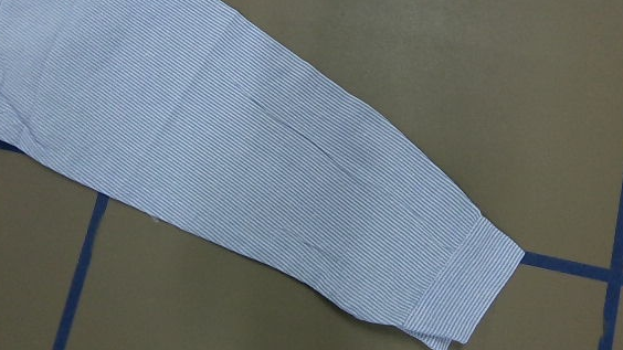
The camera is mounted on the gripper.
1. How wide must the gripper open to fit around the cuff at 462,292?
1.6in.
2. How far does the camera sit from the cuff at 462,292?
15.1in.
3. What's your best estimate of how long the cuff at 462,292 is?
3.9in.
